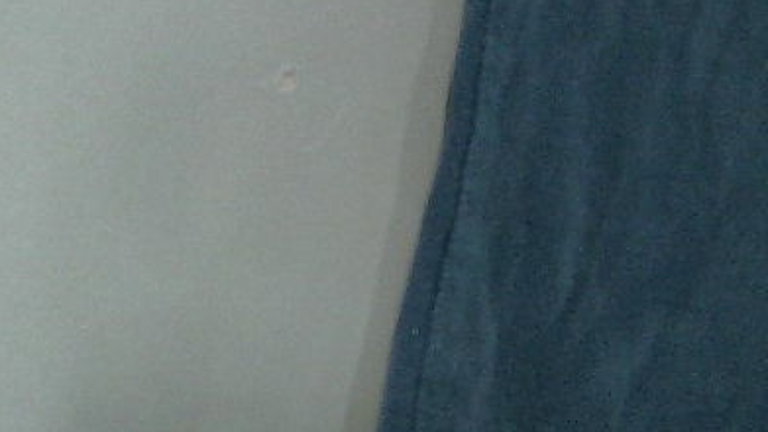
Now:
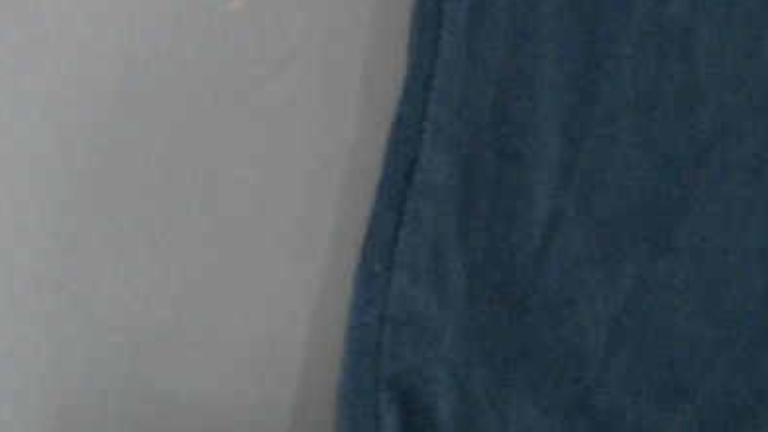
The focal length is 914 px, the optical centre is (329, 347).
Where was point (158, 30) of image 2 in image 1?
[213, 112]
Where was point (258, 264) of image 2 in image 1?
[299, 332]
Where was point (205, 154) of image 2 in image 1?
[253, 228]
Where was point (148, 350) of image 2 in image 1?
[197, 413]
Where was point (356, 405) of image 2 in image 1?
out of view
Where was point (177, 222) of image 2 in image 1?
[227, 293]
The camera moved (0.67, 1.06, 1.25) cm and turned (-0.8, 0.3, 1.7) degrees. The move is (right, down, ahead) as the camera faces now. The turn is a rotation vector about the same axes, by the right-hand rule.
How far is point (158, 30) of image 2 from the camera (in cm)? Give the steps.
Same point in image 1: (213, 112)
Lens distortion: small
Without the rotation = (213, 112) rotated by (0.8, -0.3, -1.7) degrees = (201, 102)
Parallax in y = 102 - 30 = 72 px
Pixels from centre = 102 - 347 = -245 px
Depth = (focal length * move down - pixels from centre * move ahead) / parallax = (914 * 1.06 - (-245) * 1.25) / 72 = (968.84 - (-306.25)) / 72 = 1275.09 / 72 = 17.7 cm
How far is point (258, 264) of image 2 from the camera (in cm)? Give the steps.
Same point in image 1: (299, 332)
Lens distortion: small
Without the rotation = (299, 332) rotated by (0.8, -0.3, -1.7) degrees = (294, 320)
Parallax in y = 320 - 264 = 56 px
Pixels from centre = 320 - 347 = -27 px
Depth = (focal length * move down - pixels from centre * move ahead) / parallax = (914 * 1.06 - (-27) * 1.25) / 56 = (968.84 - (-33.75)) / 56 = 1002.59 / 56 = 17.9 cm
